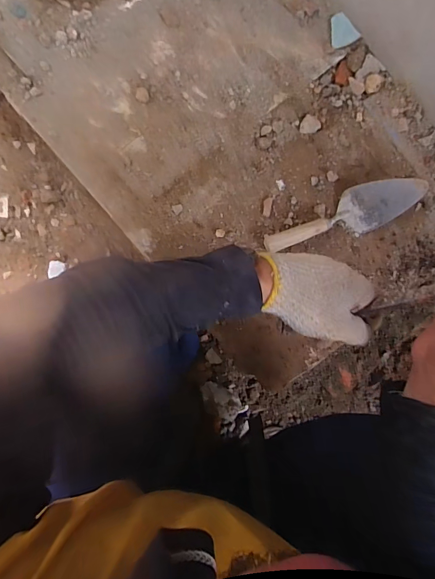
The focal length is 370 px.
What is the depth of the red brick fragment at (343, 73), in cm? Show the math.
Edge pixels: (342, 60), (342, 86)
True span: about 5.3 cm
Span in pixels = 86 - 60 = 26 px
Distance from the camera = focal length * true span / span in pixels = 370 * 5.3 / 26 = 75.4 cm
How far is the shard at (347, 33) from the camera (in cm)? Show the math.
Edge pixels: (341, 12), (341, 48)
True span: about 7.2 cm
Span in pixels = 48 - 12 = 36 px
Distance from the camera = focal length * true span / span in pixels = 370 * 7.2 / 36 = 74.0 cm
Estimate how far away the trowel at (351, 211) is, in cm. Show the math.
Edge pixels: (263, 241), (429, 186)
True span: about 33.5 cm
Span in pixels = sqrt((429 - 263)^2 + (241 - 186)^2) = 175 px
Distance from the camera = focal length * true span / span in pixels = 370 * 33.5 / 175 = 70.8 cm
